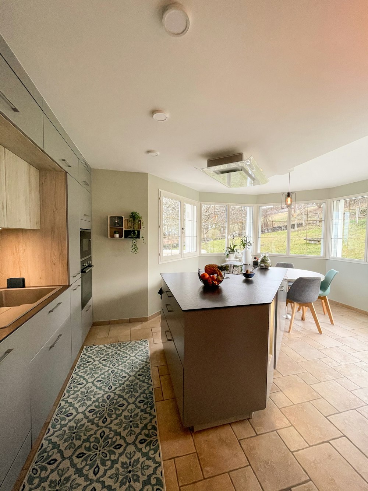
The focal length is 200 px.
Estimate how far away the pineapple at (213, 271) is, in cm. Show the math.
Edge pixels: (204, 270), (221, 272)
Real size ≈ 17.7 cm
Size in pixels = sqrt((221 - 204)^2 + (272 - 270)^2) = 17 px
Distance = focal length * real size / size in pixels = 200 * 17.7 / 17 = 208.2 cm
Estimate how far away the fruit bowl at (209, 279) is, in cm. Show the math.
Edge pixels: (198, 274), (224, 279)
Real size ≈ 24.8 cm
Size in pixels = sqrt((224 - 198)^2 + (279 - 274)^2) = 26 px
Distance = focal length * real size / size in pixels = 200 * 24.8 / 26 = 190.8 cm
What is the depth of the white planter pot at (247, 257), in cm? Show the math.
Edge pixels: (247, 248), (247, 264)
Real size ≈ 36.6 cm
Size in pixels = 264 - 248 = 16 px
Distance = focal length * real size / size in pixels = 200 * 36.6 / 16 = 457.5 cm
